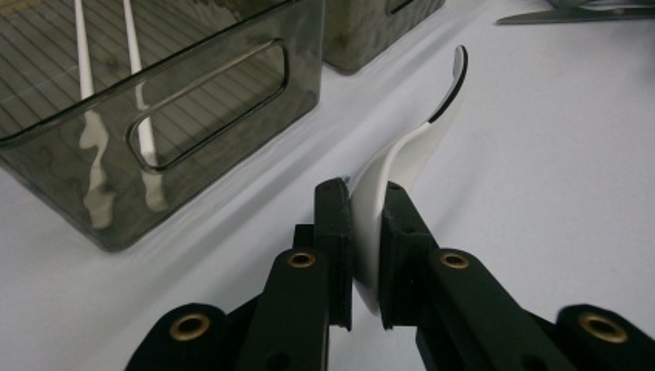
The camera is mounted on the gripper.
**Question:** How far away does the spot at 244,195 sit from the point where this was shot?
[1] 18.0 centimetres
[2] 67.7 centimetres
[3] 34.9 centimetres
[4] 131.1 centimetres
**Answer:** 1

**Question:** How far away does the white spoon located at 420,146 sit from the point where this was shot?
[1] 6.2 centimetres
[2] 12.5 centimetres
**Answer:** 2

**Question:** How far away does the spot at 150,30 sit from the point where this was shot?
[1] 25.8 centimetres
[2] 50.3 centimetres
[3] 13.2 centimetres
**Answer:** 1

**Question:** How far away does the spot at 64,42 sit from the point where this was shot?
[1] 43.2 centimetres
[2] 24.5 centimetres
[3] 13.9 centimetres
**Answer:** 2

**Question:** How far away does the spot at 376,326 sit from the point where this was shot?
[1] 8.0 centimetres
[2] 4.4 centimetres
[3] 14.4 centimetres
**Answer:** 3

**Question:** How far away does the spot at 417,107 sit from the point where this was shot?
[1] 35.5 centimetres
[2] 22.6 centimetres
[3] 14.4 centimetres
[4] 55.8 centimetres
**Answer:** 2

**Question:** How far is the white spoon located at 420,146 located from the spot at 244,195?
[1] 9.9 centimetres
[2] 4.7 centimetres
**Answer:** 1

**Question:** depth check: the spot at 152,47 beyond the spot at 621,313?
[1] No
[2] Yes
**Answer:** 2

